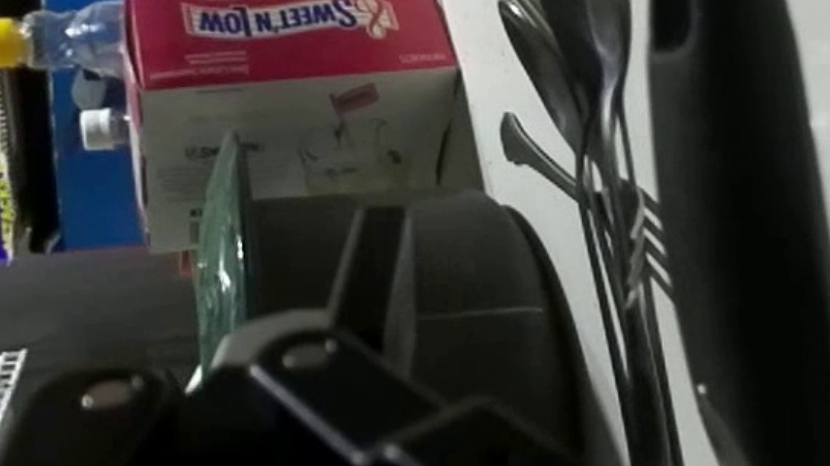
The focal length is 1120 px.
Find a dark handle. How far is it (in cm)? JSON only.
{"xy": [743, 212], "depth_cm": 15.8}
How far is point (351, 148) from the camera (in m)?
0.553
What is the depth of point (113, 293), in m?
1.407
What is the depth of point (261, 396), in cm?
11.2
